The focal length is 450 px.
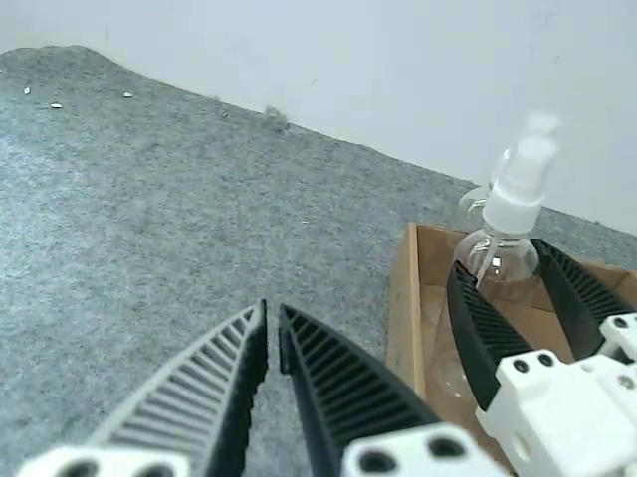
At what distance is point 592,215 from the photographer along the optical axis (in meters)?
0.498

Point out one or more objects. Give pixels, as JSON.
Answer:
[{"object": "held bottle", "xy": [518, 184]}, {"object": "carpet", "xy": [149, 199]}]

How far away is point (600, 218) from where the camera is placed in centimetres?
49.7
